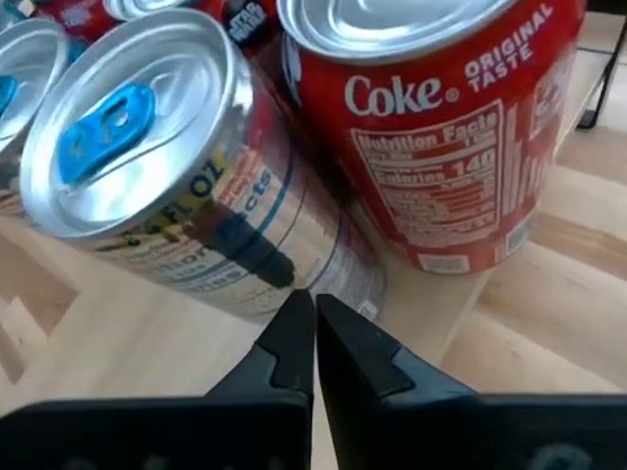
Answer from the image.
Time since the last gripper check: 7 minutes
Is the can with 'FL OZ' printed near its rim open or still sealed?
It is still sealed.
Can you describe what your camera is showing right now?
My camera shows a close-up of several drink cans, including a red Coke can and a beige one with a blue tab, on a light wooden surface, with black gripper fingers at the bottom.
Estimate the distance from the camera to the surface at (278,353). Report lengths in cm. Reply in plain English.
Depth: 7 centimetres.
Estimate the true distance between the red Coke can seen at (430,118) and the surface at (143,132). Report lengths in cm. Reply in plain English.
Just about 6 centimetres.
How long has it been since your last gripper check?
It has been 7 minutes since my last gripper check.
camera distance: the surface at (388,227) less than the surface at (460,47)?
no
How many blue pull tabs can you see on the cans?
Two blue pull tabs.
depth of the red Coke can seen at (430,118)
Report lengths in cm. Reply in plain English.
Depth: 9 centimetres.
